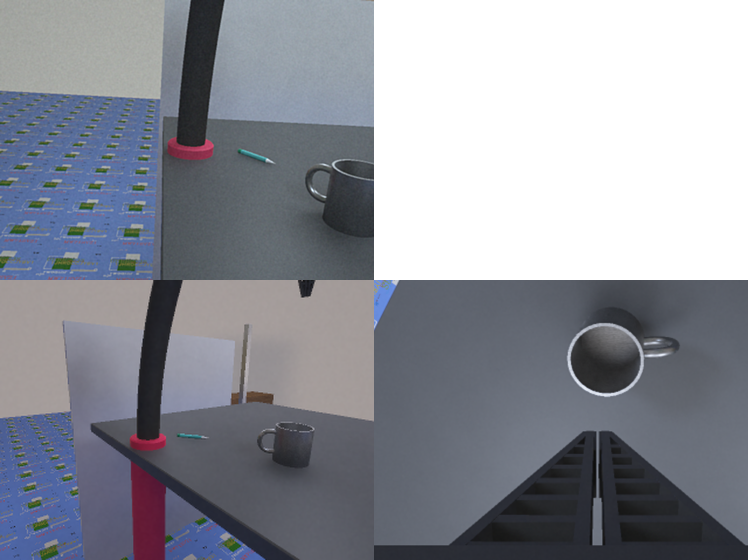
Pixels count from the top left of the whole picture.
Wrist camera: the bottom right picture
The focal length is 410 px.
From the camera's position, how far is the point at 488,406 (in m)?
0.536

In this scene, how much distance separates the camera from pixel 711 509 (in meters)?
0.542

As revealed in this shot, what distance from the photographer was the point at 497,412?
1.766 ft

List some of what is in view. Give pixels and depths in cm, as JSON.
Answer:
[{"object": "mug", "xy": [613, 352], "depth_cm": 46.7}]

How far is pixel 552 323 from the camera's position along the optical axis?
0.471 metres

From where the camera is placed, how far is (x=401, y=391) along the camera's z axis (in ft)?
1.809

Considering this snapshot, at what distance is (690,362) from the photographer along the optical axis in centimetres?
45.9

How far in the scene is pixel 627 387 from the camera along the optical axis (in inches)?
15.97

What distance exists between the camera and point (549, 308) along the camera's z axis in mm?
464
